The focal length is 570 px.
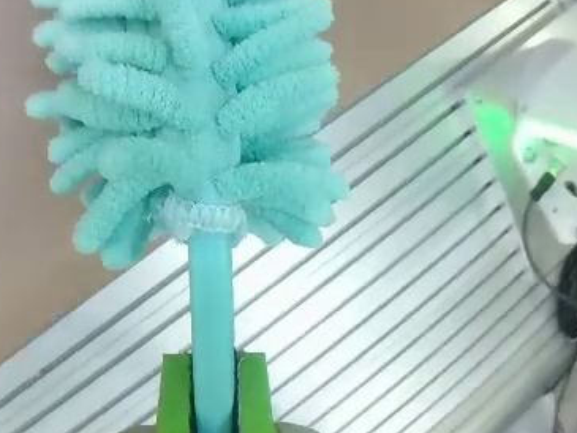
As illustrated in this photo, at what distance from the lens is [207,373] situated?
0.408ft

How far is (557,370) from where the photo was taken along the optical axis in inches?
26.72

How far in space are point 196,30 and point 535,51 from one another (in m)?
0.52

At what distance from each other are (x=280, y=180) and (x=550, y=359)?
2.184ft

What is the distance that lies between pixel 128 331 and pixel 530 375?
19.46 inches

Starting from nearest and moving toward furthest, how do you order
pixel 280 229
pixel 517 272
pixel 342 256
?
1. pixel 280 229
2. pixel 342 256
3. pixel 517 272

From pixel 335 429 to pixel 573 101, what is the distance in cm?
39.0

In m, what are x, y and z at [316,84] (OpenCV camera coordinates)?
(0.007, -0.030, 0.129)

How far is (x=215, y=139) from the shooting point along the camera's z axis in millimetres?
120

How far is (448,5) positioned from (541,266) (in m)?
0.39

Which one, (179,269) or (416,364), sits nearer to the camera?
(179,269)

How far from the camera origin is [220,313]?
125 millimetres

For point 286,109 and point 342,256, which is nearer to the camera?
point 286,109

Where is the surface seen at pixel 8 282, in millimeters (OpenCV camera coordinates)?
(-138, 32, 260)

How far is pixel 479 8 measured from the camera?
0.34 meters

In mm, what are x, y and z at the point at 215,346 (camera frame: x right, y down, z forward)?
(-16, 29, 125)

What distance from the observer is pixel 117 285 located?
17.09 inches

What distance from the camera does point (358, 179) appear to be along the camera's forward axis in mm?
501

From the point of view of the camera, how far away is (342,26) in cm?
30.6

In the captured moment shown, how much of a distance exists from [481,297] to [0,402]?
48.0 centimetres

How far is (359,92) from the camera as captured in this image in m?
0.32

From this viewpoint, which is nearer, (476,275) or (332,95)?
(332,95)

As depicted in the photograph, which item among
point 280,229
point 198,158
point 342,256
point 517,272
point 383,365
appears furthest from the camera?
point 517,272
